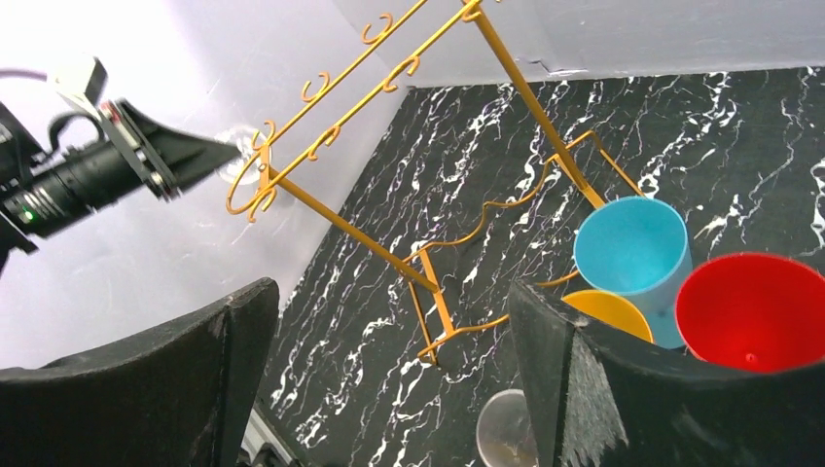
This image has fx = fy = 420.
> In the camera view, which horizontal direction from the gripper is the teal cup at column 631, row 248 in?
right
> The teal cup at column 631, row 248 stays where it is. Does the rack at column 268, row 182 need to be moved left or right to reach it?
right
